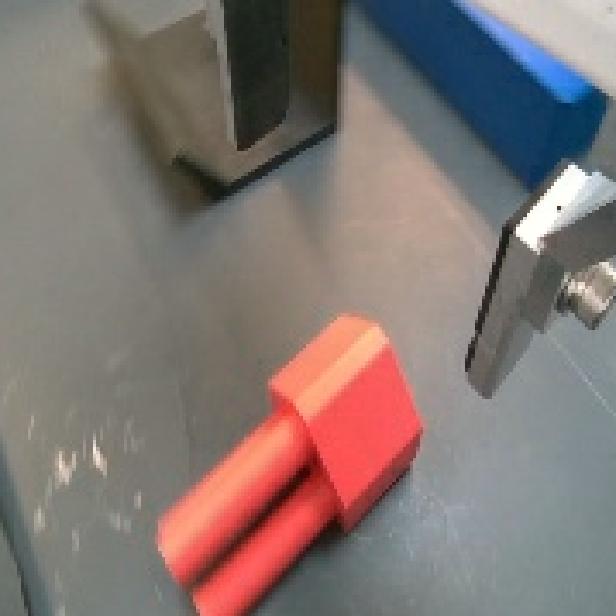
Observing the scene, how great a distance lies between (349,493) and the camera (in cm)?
20.3

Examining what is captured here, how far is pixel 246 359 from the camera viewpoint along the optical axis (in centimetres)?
26.3

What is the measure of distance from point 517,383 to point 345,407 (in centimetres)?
10.5

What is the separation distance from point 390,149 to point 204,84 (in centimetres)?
12.0

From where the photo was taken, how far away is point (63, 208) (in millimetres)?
305

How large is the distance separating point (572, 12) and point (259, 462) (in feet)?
0.512

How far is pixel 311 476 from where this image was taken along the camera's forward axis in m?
0.216

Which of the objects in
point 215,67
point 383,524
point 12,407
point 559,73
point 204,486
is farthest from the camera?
point 215,67

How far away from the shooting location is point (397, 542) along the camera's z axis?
0.735ft

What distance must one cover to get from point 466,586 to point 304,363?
96mm

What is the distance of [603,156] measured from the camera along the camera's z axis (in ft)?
0.317

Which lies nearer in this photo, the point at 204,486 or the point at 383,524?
the point at 204,486

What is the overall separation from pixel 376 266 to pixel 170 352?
4.39 inches

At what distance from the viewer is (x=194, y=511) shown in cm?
19.0

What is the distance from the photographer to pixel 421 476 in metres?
0.237

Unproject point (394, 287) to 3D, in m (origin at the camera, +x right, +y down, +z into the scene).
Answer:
(0.045, -0.008, 0.283)

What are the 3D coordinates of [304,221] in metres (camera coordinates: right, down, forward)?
(-0.002, -0.036, 0.302)

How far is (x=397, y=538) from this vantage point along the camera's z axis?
0.225m

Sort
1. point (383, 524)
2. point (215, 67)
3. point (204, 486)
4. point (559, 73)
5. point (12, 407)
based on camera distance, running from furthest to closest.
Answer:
1. point (215, 67)
2. point (559, 73)
3. point (12, 407)
4. point (383, 524)
5. point (204, 486)

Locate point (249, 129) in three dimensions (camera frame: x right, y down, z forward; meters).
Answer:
(-0.017, -0.039, 0.160)

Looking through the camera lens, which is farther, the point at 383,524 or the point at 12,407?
the point at 12,407

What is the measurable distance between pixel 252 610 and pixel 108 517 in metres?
0.069

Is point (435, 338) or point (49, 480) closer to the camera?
point (49, 480)
